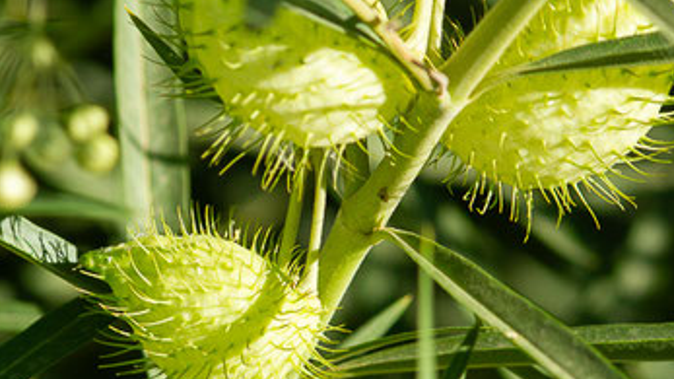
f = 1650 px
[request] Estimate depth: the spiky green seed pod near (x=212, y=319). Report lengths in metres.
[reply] 0.323
